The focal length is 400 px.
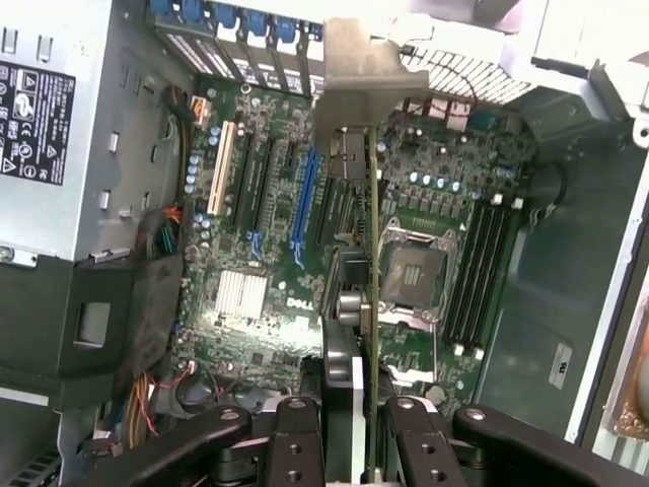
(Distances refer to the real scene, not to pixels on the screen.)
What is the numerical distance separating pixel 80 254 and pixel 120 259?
39 millimetres

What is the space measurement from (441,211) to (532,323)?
125 millimetres

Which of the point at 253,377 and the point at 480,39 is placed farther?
the point at 253,377

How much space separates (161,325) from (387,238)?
8.56 inches

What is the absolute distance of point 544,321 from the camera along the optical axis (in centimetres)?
30.9

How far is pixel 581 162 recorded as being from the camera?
304 mm

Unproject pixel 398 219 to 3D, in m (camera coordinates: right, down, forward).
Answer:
(0.071, -0.027, 0.381)

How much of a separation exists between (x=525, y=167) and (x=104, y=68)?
1.157 ft

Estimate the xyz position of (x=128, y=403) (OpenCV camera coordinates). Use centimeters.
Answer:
(-15.9, 12.6, 32.2)

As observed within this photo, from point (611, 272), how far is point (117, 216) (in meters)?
0.327

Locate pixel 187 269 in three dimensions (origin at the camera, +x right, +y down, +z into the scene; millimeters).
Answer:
(-132, 21, 386)

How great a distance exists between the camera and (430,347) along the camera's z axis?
1.291 feet

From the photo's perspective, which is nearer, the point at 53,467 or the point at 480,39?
the point at 480,39

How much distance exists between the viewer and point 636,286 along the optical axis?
0.782 feet

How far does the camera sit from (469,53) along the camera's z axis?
224mm

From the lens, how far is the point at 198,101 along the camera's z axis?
350 millimetres

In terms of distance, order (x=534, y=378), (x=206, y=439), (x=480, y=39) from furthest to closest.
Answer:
(x=534, y=378) → (x=480, y=39) → (x=206, y=439)

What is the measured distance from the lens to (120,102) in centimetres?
25.6

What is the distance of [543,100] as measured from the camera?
0.936 feet

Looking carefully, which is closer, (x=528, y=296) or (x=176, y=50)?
(x=176, y=50)

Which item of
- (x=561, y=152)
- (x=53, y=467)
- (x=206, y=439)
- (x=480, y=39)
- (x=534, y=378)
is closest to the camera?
(x=206, y=439)

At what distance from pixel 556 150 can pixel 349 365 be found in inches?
12.23

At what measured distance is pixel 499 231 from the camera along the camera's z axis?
380mm
